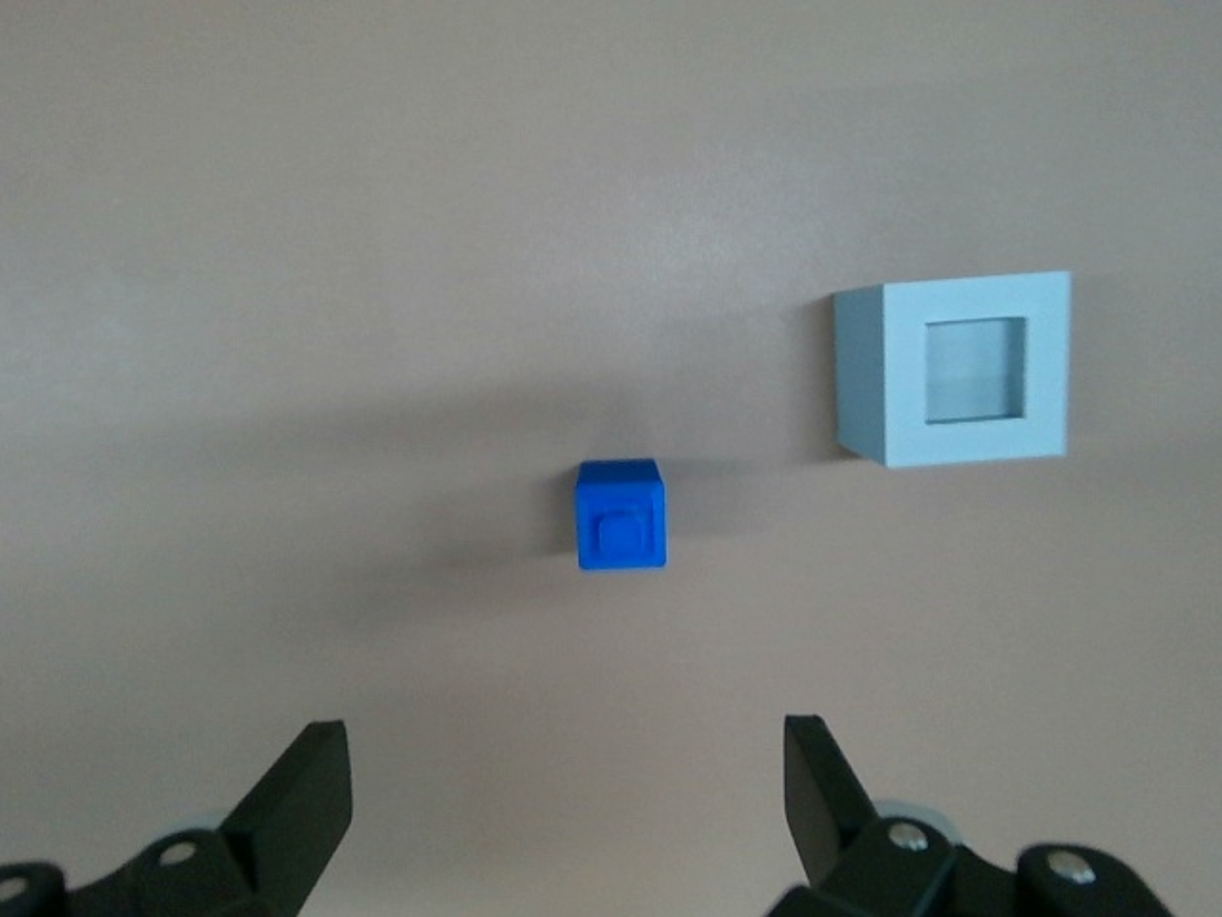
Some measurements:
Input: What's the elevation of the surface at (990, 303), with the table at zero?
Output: Its height is 8.0 centimetres.
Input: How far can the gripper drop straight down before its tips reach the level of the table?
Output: The tips are 28.4 centimetres up.
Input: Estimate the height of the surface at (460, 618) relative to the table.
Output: Its height is 0.0 centimetres.
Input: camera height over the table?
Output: It's 42.9 centimetres up.
